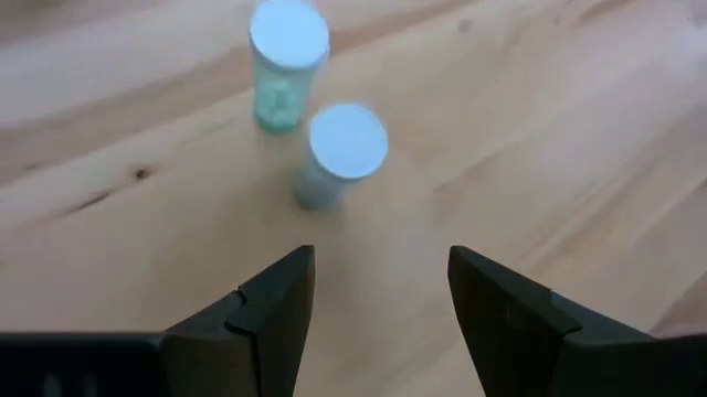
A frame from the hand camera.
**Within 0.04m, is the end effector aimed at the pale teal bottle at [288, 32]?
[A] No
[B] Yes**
A

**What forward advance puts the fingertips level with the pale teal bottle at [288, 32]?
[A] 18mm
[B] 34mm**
B

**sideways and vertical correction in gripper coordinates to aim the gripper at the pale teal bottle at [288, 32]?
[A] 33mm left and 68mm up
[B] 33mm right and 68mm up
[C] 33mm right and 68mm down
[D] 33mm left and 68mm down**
A

